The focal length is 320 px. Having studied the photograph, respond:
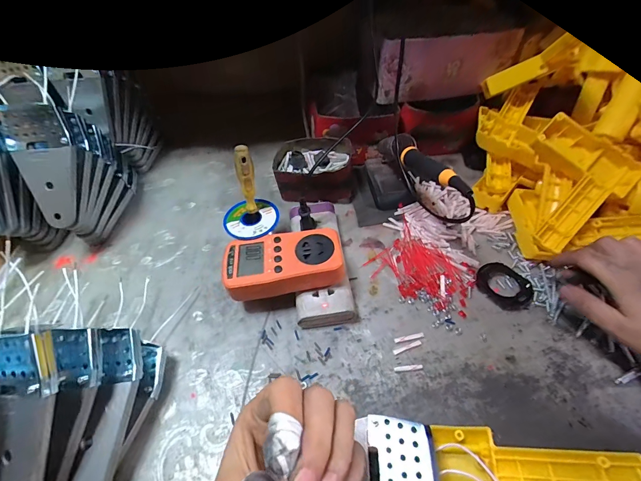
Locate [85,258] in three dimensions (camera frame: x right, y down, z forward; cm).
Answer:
(-31.6, 2.4, 43.4)

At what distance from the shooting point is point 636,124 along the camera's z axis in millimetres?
388

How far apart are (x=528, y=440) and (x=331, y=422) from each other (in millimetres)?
219

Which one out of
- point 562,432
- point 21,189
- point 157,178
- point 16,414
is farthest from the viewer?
point 157,178

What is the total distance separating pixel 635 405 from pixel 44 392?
485mm

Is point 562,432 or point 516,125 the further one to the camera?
point 516,125

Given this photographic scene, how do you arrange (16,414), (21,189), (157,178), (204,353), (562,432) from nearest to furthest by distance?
(16,414)
(562,432)
(204,353)
(21,189)
(157,178)

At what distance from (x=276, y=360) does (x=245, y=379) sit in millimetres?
35

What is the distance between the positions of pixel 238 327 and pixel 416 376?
7.65 inches

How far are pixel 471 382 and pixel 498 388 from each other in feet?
0.079

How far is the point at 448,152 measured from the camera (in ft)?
1.839

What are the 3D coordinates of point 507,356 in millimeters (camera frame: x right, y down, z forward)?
(190, 118, 327)

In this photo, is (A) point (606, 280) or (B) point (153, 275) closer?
(A) point (606, 280)

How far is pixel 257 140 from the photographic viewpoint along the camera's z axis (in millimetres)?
692

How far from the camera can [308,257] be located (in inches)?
13.51

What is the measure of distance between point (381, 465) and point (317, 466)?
13.6cm

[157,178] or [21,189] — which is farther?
[157,178]

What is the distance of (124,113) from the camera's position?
0.490 meters

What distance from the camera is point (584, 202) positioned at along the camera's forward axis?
383 millimetres

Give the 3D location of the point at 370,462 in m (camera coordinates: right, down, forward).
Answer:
(0.039, 0.175, 0.254)

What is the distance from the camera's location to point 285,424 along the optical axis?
153 millimetres

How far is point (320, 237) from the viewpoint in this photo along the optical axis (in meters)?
0.358

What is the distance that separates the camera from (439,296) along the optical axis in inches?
14.49
